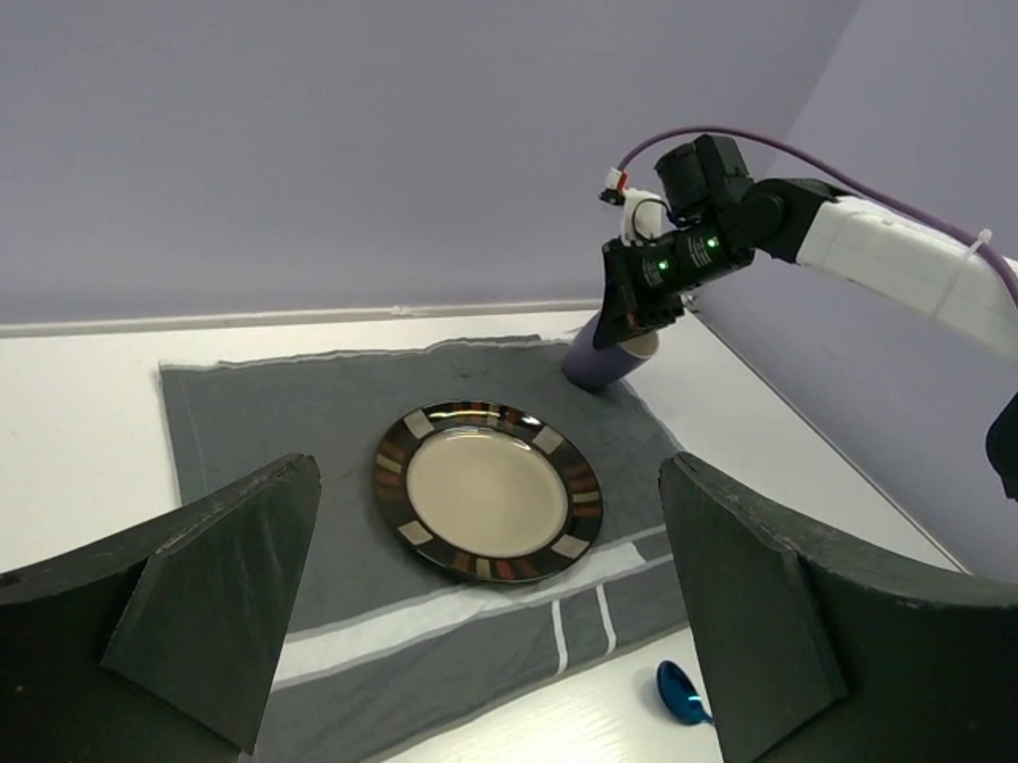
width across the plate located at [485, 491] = 22.1 cm
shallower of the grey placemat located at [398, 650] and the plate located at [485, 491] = the grey placemat
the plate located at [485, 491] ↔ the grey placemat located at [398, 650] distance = 17.7 cm
